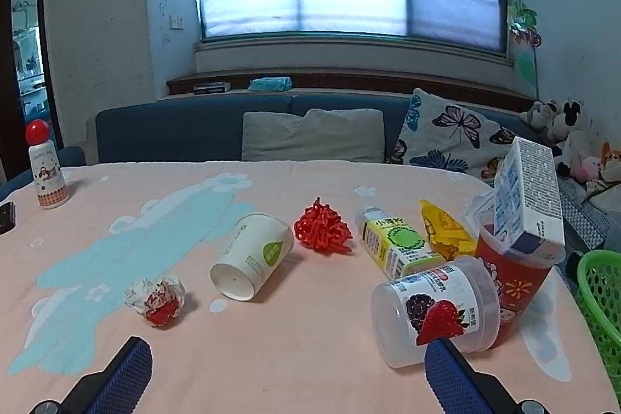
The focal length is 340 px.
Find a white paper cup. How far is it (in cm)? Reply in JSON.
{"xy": [260, 244], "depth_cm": 35.0}
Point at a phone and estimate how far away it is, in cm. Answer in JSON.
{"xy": [7, 211], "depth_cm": 57.5}
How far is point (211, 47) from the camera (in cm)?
189.3
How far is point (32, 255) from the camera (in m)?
0.444
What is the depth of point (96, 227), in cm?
51.5
